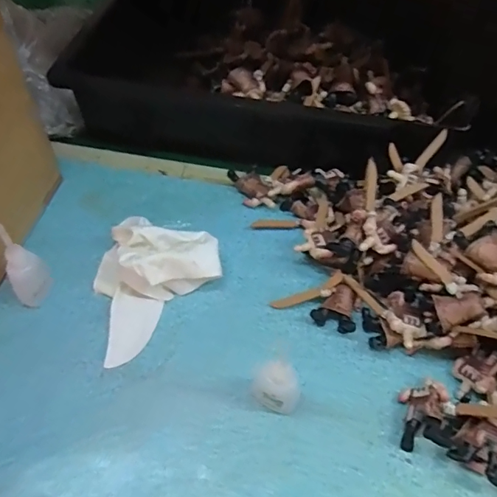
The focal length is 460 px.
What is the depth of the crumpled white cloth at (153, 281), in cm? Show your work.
Edges: (103, 366), (219, 257)
Real size ~ 14.5 cm
Size in pixels = sqrt((219 - 103)**2 + (366 - 257)**2) = 159 px
Distance from the camera = focal length * real size / size in pixels = 460 * 14.5 / 159 = 41.9 cm
